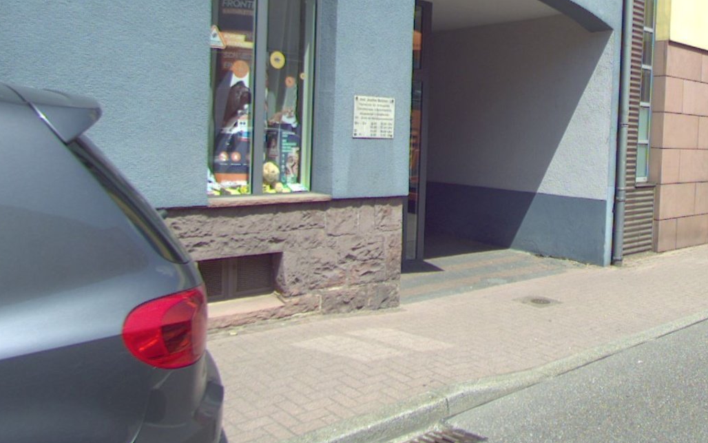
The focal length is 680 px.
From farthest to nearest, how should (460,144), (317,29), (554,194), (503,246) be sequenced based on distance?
(460,144) > (503,246) > (554,194) > (317,29)

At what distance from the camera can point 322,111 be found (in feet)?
19.0

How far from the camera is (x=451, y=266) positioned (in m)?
8.15

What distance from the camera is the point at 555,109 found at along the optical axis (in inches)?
350

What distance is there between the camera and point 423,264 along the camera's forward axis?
8.18m

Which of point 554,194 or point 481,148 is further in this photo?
point 481,148

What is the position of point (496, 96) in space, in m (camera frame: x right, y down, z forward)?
(2.07, -1.75, 9.74)

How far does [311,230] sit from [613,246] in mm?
4577

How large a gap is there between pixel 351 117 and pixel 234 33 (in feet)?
3.71

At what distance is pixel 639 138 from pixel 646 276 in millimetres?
2058

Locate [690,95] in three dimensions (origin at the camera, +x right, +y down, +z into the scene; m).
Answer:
(5.00, -1.79, 9.51)

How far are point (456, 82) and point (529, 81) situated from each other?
148cm

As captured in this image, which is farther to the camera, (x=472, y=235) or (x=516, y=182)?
(x=472, y=235)

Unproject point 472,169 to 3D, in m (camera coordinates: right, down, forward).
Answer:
(1.80, -0.76, 10.23)

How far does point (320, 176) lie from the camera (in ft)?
19.2

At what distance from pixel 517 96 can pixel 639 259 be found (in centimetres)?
274

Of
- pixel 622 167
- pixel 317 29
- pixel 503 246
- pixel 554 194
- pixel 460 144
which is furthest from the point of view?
pixel 460 144

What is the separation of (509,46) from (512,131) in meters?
1.17

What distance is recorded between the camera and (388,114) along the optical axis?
19.6 feet

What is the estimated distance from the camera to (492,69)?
9.76m

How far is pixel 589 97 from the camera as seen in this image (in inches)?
331

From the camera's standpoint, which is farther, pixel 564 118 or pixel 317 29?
pixel 564 118

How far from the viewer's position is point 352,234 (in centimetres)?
597
